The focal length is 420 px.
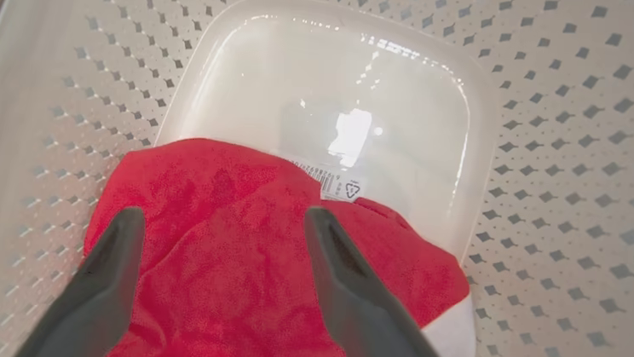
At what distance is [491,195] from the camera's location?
9.23 inches

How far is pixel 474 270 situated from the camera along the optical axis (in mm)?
226

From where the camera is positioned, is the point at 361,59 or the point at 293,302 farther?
the point at 361,59

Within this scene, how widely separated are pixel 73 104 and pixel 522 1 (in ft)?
0.671

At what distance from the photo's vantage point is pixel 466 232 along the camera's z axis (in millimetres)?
244

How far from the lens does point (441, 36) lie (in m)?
0.245

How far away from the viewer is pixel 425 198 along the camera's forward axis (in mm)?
258

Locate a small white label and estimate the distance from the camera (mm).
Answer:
(343,187), 256 mm

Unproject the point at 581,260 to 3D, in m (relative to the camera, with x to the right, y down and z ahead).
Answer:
(0.094, 0.030, 0.167)

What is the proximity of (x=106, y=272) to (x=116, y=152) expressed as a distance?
0.157 m

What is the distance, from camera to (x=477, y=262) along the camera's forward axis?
0.226 metres

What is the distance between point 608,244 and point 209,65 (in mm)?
207

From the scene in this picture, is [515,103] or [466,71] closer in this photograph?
[515,103]

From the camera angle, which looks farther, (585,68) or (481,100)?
(481,100)

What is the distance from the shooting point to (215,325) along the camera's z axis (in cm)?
18.1

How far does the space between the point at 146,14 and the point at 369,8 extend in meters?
0.120

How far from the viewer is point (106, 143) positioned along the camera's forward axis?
207mm

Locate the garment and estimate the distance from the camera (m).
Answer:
[228, 305], 0.184 m

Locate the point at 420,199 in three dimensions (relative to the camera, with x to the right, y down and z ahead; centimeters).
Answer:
(5.9, 1.3, 25.8)
